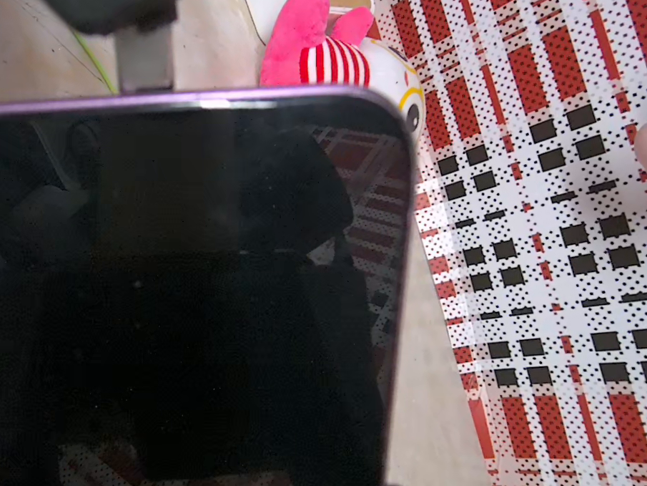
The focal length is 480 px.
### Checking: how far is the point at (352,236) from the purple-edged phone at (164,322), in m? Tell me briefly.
Looks like 0.032 m.

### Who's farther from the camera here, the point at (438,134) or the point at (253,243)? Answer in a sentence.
That would be the point at (438,134).

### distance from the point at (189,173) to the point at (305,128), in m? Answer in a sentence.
That's roughly 0.019 m.

